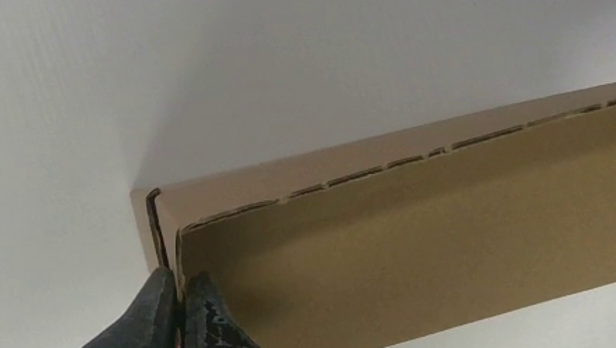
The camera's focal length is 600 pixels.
Operator: Is point (145,117) more than 40 cm from where the picture was taken?
Robot: Nope
Operator: How far is point (17,82) from me, looking through this camera? Roughly is fine.
Robot: Approx. 32 cm
Operator: Looking at this photo, is point (167,323) farther from the camera than point (85,156)?
Robot: Nope
Operator: Let me know whether point (230,224) is farther from the camera than 30 cm.
Robot: Nope
Operator: Estimate the camera's range to point (46,295). Roughly is fine.
Robot: Approx. 32 cm
Operator: How far does the camera sit from point (6,142)? Roughly is fine.
Robot: Approx. 31 cm
Operator: How far does point (17,82) sit from point (46,295)? Roughly is fine.
Robot: Approx. 12 cm
